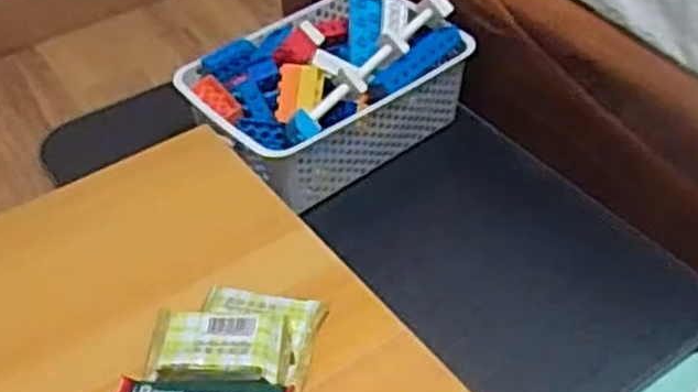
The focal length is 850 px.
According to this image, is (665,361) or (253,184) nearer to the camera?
(253,184)

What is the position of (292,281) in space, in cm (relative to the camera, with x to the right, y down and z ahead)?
(-4.3, 6.4, 64.1)

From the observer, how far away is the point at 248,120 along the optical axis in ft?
3.04

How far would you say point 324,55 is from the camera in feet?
3.14

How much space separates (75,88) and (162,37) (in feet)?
0.80

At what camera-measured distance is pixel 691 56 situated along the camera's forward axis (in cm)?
81.6

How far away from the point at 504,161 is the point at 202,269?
1.473 feet

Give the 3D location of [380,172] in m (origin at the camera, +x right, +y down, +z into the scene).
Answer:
(0.037, -0.028, 1.007)

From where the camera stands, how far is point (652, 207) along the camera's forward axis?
882 millimetres

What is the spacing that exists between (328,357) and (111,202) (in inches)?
9.36

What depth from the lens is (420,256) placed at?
900 mm

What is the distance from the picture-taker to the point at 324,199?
96.5cm

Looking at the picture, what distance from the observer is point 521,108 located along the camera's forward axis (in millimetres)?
989

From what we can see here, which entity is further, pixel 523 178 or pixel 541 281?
pixel 523 178

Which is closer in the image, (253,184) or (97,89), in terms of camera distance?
(253,184)

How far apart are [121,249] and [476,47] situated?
0.51 m

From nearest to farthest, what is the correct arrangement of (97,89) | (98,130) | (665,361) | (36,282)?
(36,282), (665,361), (98,130), (97,89)

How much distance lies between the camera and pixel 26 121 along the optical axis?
1647 mm

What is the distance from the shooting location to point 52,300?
647 mm

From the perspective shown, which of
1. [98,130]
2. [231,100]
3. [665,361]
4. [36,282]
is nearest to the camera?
[36,282]

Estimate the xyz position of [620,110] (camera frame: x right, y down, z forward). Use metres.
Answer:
(0.281, -0.088, 0.881)

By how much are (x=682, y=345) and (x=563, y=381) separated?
0.396 feet

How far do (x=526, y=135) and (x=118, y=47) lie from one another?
1.15 meters
